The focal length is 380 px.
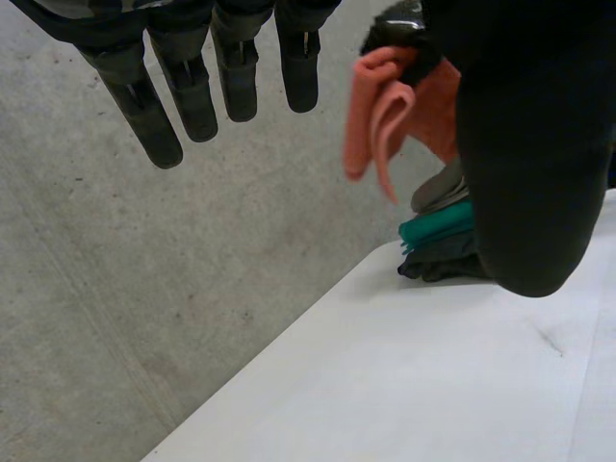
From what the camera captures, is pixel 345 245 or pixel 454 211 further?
pixel 345 245

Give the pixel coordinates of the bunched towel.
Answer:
[385, 115]

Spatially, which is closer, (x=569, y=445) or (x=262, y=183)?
(x=569, y=445)

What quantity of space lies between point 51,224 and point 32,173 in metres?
0.08

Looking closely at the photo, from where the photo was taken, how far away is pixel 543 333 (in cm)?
39.8

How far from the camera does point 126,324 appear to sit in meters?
0.60

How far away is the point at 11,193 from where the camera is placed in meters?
0.54

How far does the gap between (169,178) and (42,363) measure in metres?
0.35

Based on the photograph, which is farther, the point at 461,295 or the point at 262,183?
the point at 262,183

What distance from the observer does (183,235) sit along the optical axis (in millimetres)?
688

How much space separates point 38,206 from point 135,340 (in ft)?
0.82

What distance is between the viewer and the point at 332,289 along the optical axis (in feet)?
2.87

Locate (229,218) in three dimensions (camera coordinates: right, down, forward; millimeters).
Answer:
(-158, -32, 755)

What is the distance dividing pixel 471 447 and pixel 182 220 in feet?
1.86

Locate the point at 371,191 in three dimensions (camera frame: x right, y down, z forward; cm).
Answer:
(17.3, -12.1, 105.5)

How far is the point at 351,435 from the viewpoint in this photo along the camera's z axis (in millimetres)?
395

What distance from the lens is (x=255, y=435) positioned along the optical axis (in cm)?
48.1

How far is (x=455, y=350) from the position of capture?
442mm
